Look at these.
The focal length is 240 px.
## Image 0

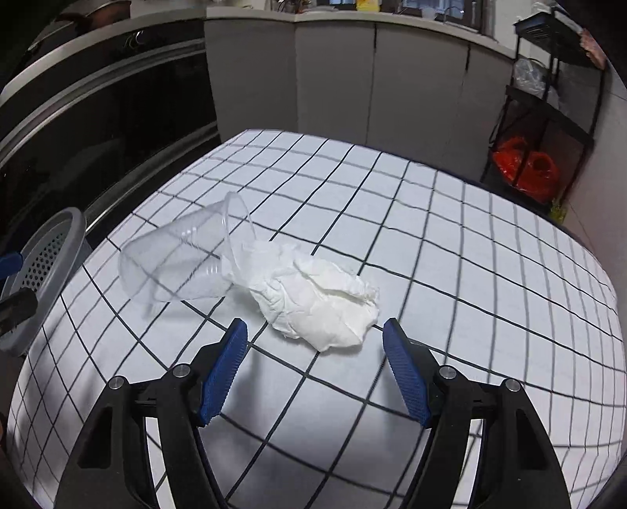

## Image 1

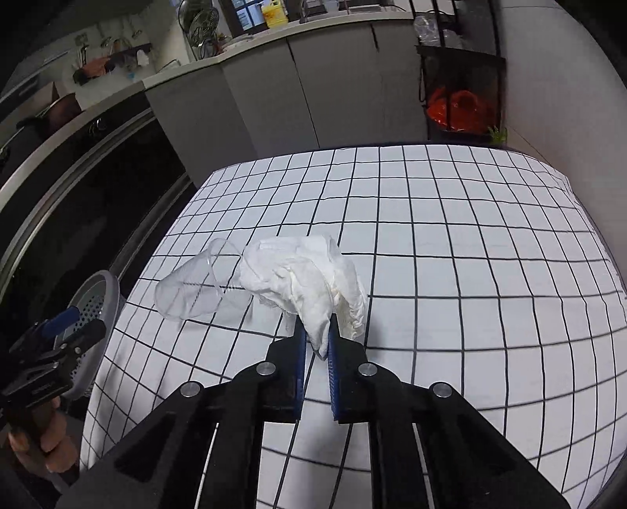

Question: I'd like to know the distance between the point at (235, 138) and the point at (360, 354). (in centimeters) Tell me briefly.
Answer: It comes to 119.8 cm.

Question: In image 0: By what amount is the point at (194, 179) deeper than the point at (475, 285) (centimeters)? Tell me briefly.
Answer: Roughly 10.6 cm farther from the camera.

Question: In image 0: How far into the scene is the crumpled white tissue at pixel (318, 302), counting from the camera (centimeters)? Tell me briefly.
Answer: Close to 13.6 cm.

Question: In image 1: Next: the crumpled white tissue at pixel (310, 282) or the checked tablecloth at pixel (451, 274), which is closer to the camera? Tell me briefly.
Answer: That's the crumpled white tissue.

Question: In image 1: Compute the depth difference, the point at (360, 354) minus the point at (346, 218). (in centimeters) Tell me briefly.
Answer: Estimated -18.8 cm.

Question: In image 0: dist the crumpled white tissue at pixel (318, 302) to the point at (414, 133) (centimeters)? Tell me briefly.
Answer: Close to 98.7 cm.

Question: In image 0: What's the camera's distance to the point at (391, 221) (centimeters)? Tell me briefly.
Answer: Approximately 21.3 cm.

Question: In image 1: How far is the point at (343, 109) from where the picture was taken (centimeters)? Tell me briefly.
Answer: Maybe 91.1 cm.

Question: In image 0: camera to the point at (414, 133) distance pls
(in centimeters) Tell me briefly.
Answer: About 82.4 cm from the camera.

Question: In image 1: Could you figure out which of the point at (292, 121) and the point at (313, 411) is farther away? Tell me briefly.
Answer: That's the point at (292, 121).

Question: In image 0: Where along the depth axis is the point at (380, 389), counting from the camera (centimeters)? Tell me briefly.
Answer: Approximately 12.3 cm.

